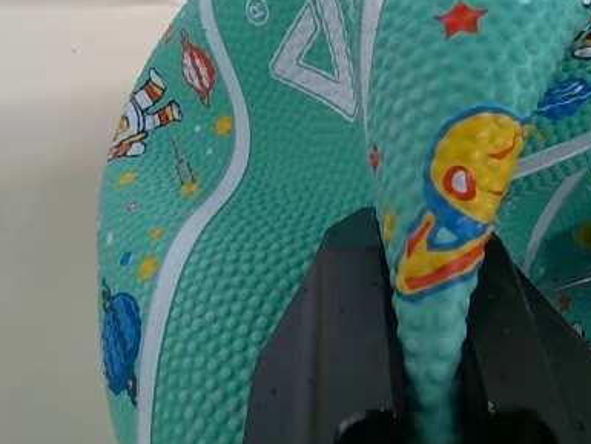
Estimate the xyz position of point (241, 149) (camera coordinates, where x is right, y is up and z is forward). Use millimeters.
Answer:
(-12, 15, 130)

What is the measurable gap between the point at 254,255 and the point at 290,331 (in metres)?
0.04

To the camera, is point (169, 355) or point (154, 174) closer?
point (169, 355)

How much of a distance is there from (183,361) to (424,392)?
1.99 inches

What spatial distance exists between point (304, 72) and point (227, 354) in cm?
5.7

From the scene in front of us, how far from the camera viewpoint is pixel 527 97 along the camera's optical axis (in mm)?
64

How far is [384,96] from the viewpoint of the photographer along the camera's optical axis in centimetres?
6.8

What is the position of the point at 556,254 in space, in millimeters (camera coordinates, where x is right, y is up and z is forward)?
(57, -7, 130)

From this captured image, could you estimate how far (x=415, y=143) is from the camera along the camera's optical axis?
6.4cm

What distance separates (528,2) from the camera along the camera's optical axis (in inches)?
2.58

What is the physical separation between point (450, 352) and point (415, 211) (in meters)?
0.01

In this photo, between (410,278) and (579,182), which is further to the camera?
(579,182)

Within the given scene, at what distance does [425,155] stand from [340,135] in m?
0.05

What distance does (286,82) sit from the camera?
0.12m

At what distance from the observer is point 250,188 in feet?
0.40

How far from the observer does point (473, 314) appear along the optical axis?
2.45 inches

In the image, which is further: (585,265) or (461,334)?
(585,265)

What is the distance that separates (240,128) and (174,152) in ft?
0.07

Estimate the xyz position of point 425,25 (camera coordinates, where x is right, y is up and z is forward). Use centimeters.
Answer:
(1.5, 2.2, 6.7)

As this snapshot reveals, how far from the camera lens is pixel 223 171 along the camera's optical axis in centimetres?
12.9

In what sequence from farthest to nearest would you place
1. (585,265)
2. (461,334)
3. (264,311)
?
(585,265)
(264,311)
(461,334)

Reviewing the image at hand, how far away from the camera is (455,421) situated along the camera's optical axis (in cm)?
6.1

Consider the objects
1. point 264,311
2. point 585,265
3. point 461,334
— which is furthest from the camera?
point 585,265
